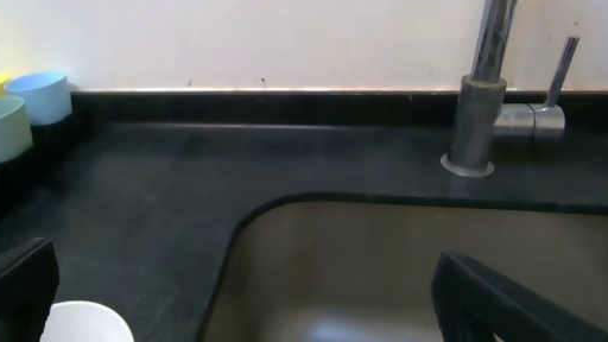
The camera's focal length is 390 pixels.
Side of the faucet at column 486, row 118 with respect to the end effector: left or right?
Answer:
right
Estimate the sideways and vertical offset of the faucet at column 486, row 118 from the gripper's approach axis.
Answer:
right 215 mm; down 84 mm
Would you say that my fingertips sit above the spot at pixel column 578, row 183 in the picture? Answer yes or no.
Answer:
no
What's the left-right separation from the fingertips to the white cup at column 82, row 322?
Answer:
left 82 mm
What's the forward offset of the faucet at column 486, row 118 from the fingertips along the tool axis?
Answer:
252 mm
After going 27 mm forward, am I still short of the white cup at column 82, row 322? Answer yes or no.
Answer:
yes
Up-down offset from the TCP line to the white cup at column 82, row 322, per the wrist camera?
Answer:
down 96 mm
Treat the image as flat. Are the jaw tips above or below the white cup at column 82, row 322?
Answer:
above
